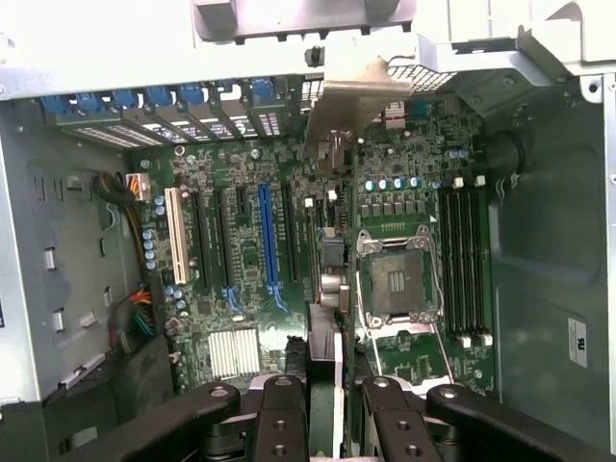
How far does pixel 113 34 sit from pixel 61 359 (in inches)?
11.55

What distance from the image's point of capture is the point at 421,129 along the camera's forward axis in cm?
34.8

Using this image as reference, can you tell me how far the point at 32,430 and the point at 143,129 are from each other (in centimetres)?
19.8

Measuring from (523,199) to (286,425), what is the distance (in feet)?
0.944

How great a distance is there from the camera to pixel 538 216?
280 mm

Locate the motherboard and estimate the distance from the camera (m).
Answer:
[241, 290], 0.354 m

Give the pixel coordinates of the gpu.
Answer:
[331,290]

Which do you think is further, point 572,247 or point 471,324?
point 471,324

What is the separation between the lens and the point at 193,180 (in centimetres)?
34.5

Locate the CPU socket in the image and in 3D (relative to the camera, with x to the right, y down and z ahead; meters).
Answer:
(394, 280), at (0.082, 0.042, 0.356)

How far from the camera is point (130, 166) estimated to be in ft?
1.125

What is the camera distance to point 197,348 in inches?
14.07

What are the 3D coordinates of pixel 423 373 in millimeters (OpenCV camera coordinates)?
(112, 134, 366)

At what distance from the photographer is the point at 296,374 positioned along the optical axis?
0.118m

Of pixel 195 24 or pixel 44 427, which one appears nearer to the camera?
pixel 44 427

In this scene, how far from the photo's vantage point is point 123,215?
13.05 inches

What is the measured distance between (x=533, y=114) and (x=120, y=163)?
33.5 cm

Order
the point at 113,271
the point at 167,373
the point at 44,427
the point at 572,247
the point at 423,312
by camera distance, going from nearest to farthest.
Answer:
1. the point at 44,427
2. the point at 572,247
3. the point at 113,271
4. the point at 167,373
5. the point at 423,312

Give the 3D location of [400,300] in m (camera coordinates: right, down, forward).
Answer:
(0.088, 0.062, 0.357)

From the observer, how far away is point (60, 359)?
0.229 meters
